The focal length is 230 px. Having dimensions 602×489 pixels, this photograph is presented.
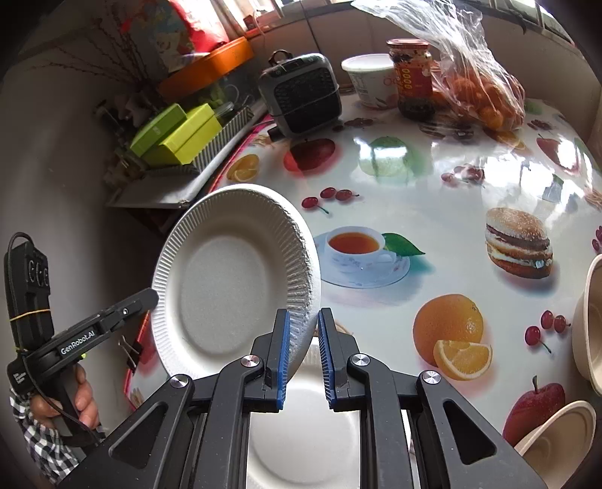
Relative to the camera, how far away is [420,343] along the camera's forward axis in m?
0.160

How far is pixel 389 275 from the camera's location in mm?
199

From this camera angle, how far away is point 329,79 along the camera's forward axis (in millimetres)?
275

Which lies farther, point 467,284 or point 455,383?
point 467,284

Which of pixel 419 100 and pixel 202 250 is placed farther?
pixel 419 100

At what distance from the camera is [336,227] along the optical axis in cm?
24.4

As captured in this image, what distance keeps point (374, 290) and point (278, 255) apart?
0.098 m

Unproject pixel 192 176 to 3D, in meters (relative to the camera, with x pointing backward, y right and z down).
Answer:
(-0.458, -0.241, -0.178)

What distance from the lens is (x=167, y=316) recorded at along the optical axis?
177 mm

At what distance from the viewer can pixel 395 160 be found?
261 mm

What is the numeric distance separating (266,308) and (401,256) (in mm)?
133

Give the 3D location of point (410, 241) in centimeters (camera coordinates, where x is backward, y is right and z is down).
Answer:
(-20.5, 10.6, -1.4)

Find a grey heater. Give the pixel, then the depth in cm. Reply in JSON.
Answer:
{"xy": [301, 98], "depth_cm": 28.9}

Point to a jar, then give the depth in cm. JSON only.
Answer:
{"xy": [412, 75], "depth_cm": 22.7}

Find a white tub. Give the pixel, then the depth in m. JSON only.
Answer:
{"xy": [371, 79], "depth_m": 0.285}

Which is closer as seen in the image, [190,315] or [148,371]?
[190,315]

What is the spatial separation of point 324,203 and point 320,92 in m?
0.189

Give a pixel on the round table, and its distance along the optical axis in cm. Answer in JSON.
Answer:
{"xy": [433, 181], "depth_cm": 22.7}

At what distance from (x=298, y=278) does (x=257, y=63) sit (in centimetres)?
70.8

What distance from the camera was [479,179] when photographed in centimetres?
20.4

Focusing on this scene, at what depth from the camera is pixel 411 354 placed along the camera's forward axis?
0.521 ft
